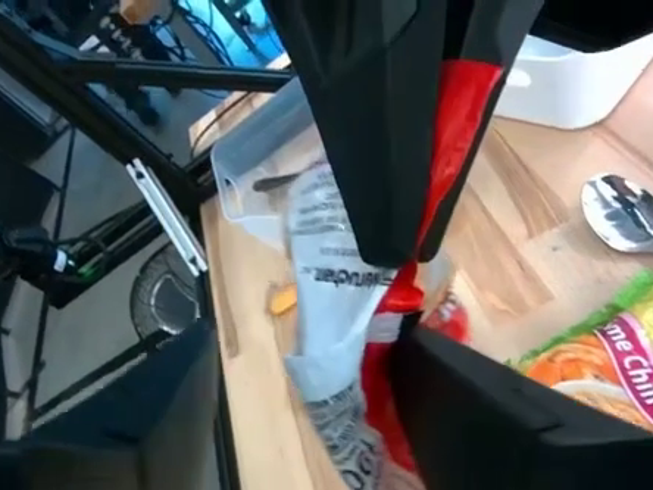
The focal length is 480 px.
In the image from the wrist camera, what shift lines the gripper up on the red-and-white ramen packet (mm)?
9 millimetres right and 14 millimetres up
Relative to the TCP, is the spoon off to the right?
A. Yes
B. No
A
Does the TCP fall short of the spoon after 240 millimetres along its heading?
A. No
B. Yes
A
